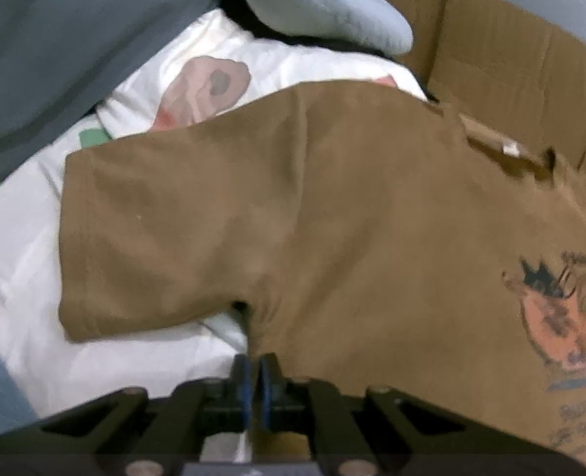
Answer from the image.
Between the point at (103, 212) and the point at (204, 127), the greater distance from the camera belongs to the point at (204, 127).
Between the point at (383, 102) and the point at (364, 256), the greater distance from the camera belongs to the point at (383, 102).
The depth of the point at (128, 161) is 9.6 inches.
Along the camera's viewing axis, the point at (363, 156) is 10.4 inches out.
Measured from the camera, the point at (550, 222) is 11.0 inches away.
